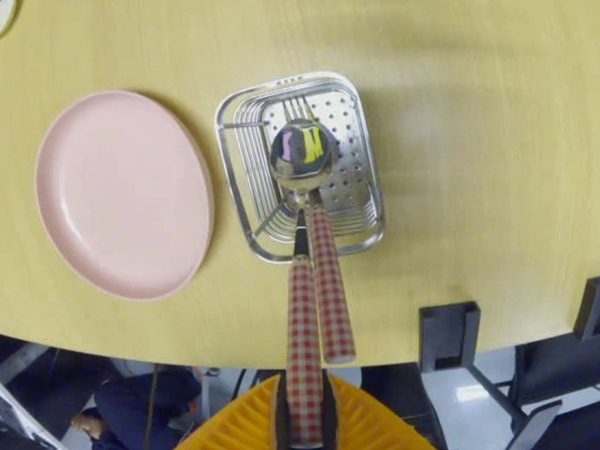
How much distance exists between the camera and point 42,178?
277 mm

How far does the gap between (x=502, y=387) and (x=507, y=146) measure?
901 mm

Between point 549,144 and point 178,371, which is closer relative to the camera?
point 549,144

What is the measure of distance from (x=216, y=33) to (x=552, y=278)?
385 millimetres

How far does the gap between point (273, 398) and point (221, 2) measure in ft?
1.032

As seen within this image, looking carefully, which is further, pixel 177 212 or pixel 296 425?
pixel 177 212

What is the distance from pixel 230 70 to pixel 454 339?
32.7cm

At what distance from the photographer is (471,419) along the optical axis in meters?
1.210

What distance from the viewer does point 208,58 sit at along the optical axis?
0.815ft

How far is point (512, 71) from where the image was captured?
0.212 metres

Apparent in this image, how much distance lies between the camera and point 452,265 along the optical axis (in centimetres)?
26.9

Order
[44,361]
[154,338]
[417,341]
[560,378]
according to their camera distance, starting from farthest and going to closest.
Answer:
[44,361], [560,378], [154,338], [417,341]

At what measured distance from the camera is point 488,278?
26.8cm

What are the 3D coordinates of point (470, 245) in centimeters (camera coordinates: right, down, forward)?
(13.8, 1.9, 26.2)

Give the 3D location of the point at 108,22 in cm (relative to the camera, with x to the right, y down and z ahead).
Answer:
(-19.1, -22.6, 24.4)

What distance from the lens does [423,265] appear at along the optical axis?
0.898 ft

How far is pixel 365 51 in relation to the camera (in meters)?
0.229

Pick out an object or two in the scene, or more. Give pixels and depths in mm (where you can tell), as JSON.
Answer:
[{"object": "wire cutlery holder", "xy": [235, 158]}, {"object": "seated person", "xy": [136, 424], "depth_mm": 839}, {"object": "spoon", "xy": [301, 155]}, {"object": "pink plate", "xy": [125, 196], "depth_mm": 294}]
